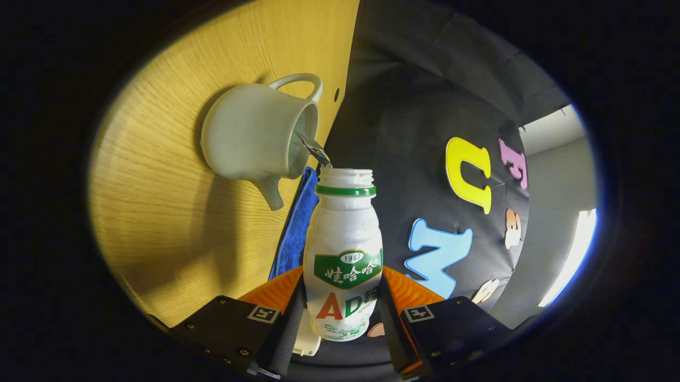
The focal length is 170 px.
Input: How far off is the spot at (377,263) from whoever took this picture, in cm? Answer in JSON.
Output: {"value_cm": 9.9}
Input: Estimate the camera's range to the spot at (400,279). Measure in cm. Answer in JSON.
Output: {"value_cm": 10.6}
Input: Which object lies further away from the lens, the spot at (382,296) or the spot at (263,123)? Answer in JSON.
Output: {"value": "spot at (382,296)"}
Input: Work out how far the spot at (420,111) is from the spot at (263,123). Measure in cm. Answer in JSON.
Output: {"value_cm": 71.2}
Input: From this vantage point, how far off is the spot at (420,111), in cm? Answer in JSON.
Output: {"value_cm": 56.2}
